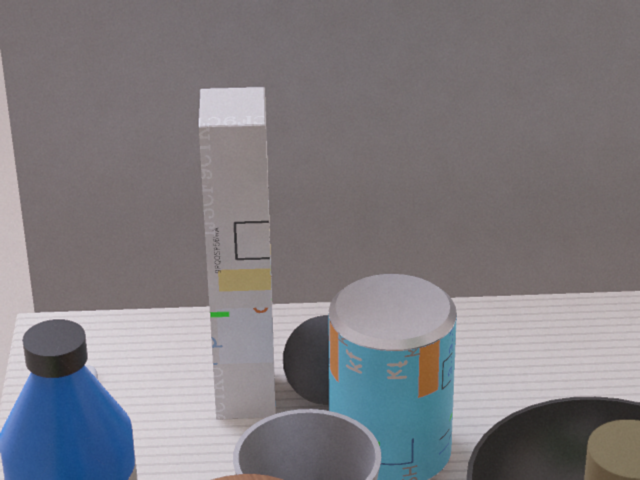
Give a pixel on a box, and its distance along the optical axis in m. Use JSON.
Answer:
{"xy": [238, 250], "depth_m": 0.967}

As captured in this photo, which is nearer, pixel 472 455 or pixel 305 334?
pixel 472 455

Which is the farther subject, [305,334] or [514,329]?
[514,329]

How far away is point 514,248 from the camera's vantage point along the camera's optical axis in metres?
1.280

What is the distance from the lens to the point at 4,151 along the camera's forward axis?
2.634 m

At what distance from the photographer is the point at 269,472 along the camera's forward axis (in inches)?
36.03

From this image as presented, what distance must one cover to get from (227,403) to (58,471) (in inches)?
9.93

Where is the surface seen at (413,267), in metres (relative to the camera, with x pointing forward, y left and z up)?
(1.285, -0.073, -0.022)

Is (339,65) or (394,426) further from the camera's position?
(339,65)

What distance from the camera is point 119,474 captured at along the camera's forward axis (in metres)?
0.804

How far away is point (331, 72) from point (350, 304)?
28.9 cm

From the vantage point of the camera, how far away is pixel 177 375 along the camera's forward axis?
3.526 feet

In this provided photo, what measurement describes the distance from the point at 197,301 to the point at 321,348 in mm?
297

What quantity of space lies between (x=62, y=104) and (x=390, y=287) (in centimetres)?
34.9

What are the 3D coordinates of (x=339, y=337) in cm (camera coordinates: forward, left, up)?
(93.4, -1.1, -5.5)

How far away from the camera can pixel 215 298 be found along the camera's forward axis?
98.5 cm

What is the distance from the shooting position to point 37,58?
3.850 feet

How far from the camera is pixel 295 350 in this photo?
3.349ft
